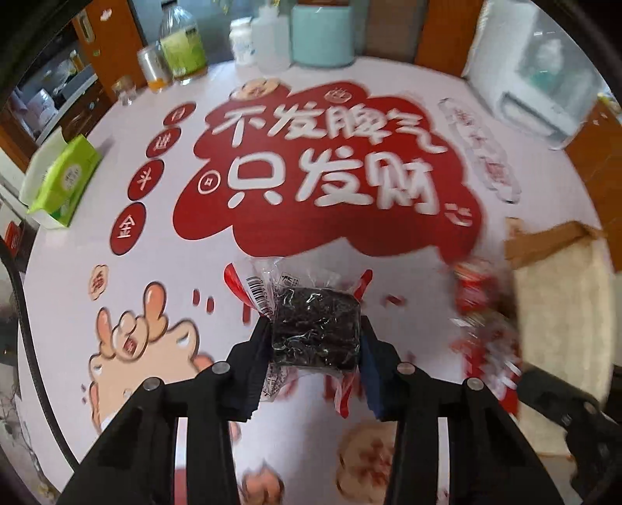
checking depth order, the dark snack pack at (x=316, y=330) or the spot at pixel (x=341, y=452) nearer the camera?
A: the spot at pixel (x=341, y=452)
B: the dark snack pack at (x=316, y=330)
B
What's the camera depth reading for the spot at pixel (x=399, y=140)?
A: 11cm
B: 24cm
B
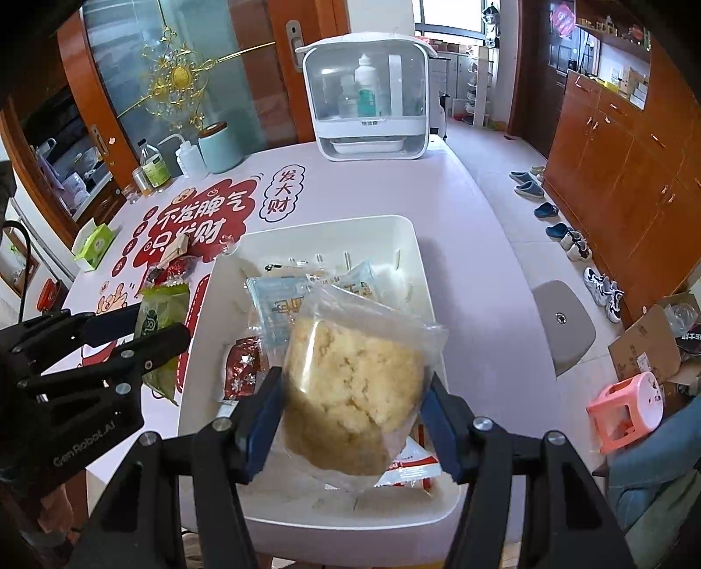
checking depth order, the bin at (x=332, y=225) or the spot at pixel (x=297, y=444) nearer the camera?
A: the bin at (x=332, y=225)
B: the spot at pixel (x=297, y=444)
B
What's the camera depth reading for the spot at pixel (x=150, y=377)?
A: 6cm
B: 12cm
B
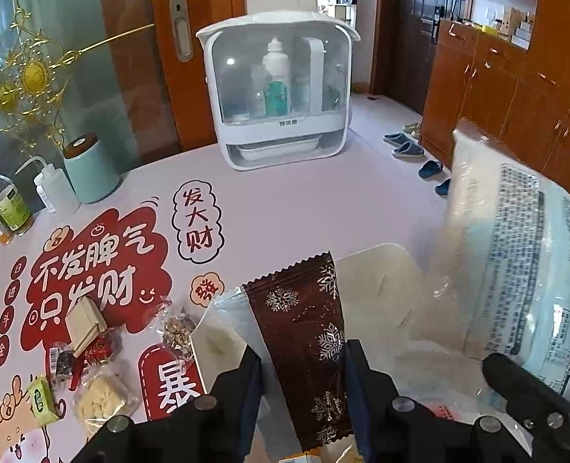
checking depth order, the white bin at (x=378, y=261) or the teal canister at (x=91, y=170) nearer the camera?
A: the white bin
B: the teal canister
A
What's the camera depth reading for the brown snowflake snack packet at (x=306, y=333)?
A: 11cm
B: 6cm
A
